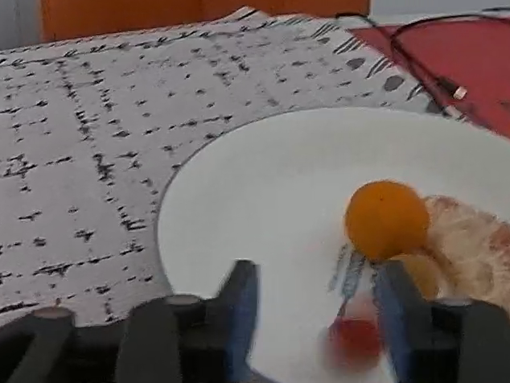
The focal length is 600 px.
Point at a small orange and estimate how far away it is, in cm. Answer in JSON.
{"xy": [388, 218], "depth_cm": 25.8}
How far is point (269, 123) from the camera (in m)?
0.310
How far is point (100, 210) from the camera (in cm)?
28.7
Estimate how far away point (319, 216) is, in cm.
29.1
